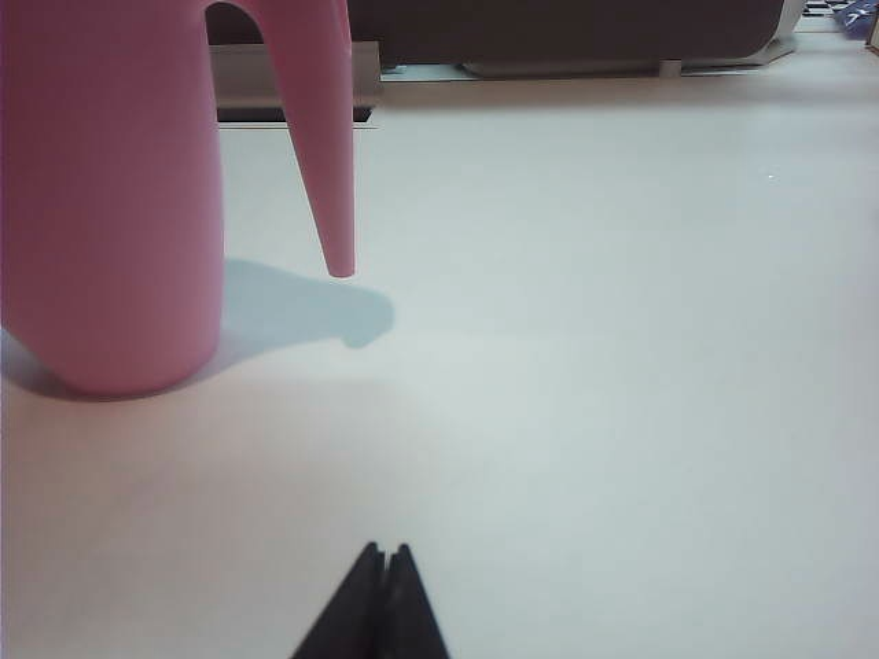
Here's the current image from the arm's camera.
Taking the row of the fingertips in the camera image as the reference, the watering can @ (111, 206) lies above it.
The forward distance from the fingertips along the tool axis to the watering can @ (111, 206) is 6.7 inches.
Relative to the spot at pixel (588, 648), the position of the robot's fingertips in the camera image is higher.
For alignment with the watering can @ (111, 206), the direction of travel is left.
